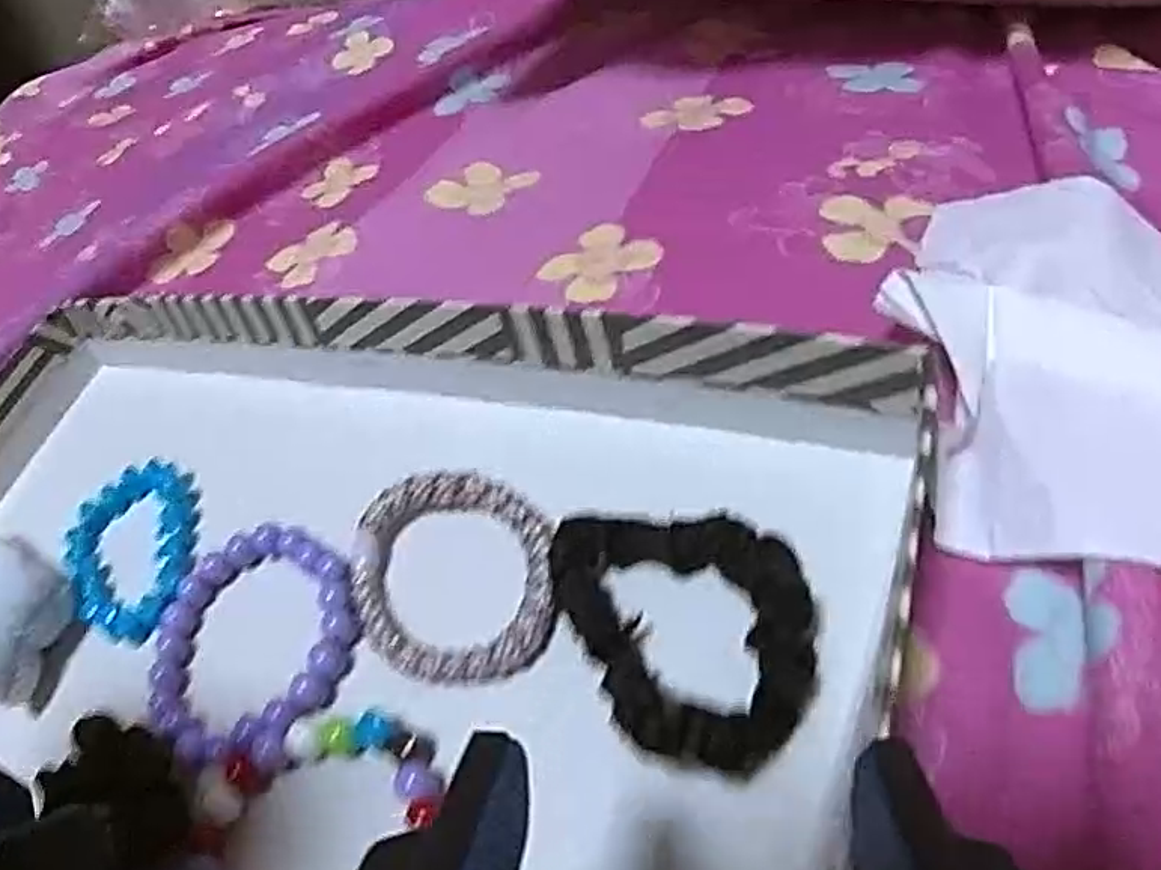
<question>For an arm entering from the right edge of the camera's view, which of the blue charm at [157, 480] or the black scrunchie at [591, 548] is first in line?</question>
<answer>the black scrunchie</answer>
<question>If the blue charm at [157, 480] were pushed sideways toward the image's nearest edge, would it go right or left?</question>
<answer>left</answer>
